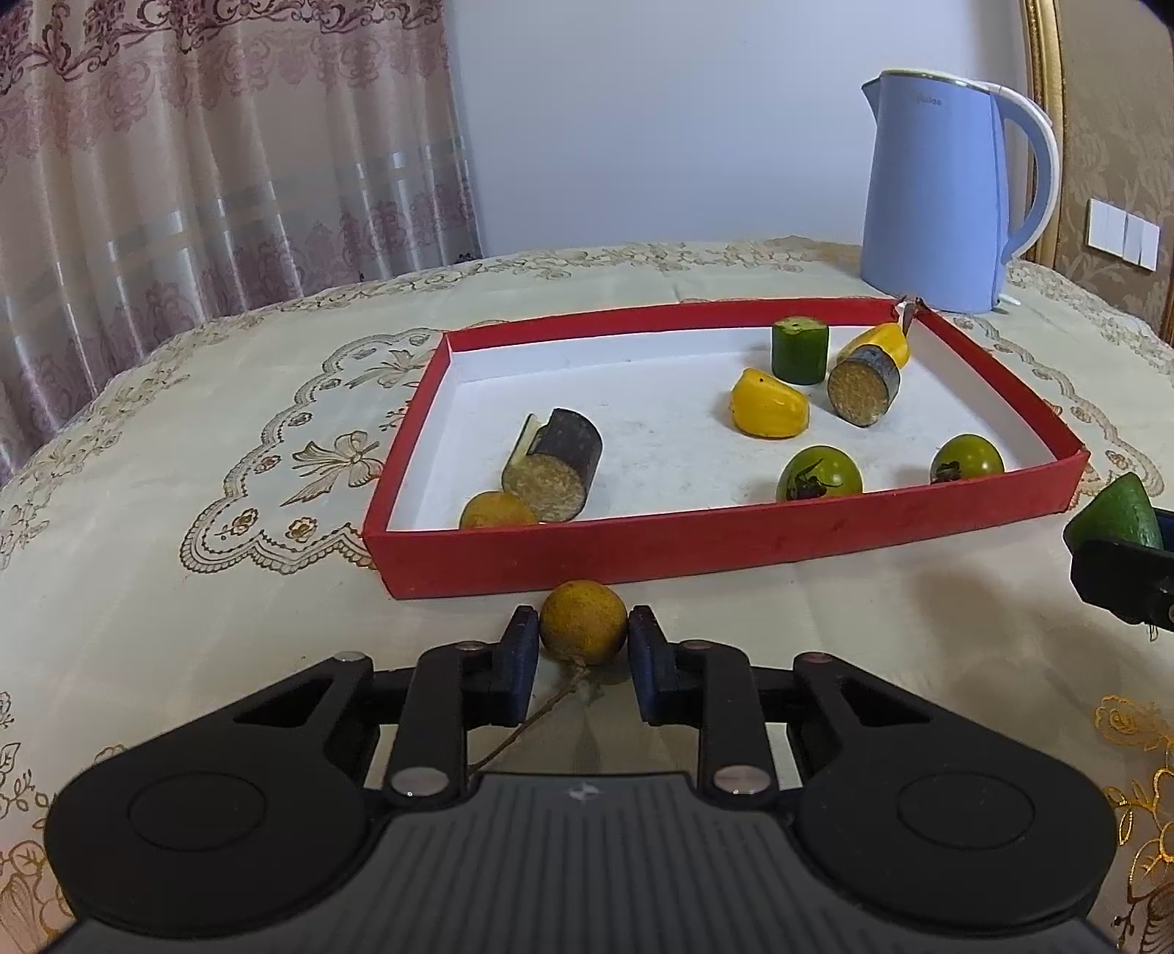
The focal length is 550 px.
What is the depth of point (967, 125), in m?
0.312
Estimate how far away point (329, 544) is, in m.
0.225
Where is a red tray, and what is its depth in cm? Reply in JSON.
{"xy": [720, 539], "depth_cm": 17.9}
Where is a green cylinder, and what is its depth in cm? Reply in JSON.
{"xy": [800, 351], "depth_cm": 28.4}
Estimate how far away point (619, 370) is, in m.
0.324
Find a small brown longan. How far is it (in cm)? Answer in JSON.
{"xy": [497, 510], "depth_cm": 19.2}
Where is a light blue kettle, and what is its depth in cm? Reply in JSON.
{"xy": [954, 191], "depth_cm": 35.3}
